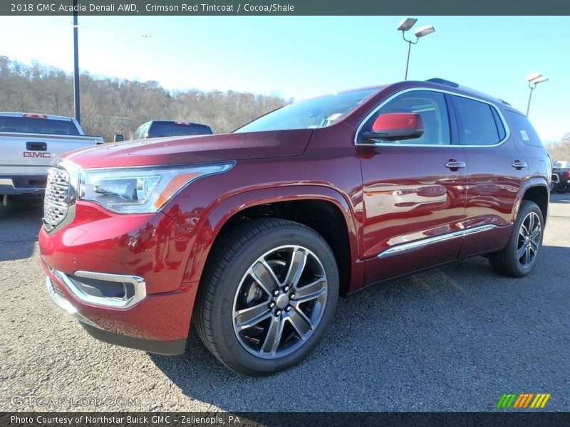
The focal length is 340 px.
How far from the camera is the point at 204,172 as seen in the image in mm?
1707

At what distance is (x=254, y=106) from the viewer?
2231 centimetres

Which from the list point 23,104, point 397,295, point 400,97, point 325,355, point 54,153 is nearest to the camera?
point 325,355

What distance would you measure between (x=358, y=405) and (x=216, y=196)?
4.38ft

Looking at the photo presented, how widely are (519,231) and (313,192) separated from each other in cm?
298

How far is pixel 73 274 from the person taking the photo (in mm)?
1698

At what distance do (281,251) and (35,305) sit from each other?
7.27 ft

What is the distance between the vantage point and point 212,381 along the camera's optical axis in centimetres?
196

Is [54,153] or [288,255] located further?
[54,153]

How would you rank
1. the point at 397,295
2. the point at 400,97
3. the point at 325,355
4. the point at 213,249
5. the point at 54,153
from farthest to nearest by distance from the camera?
the point at 54,153, the point at 397,295, the point at 400,97, the point at 325,355, the point at 213,249

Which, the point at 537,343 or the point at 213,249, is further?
the point at 537,343

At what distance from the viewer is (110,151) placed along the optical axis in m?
1.89

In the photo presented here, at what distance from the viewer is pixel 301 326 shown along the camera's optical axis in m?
2.12

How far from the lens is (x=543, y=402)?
1864mm

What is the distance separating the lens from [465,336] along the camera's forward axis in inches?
98.3

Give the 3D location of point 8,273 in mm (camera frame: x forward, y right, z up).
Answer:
(3424, -2798, -610)

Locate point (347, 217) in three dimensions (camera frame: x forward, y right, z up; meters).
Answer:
(2.18, 0.40, -0.03)

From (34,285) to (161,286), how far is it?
2348 mm

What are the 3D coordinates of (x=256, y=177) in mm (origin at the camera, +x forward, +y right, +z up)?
(1821, -152, 194)

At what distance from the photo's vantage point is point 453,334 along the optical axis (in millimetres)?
2520

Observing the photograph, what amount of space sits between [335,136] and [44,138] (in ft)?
18.6

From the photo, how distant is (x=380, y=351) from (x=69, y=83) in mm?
56778

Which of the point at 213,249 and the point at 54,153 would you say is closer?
the point at 213,249
